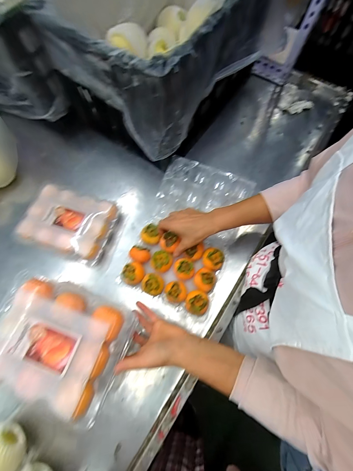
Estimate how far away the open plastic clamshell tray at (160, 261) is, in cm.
52.2
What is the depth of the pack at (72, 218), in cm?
53.8
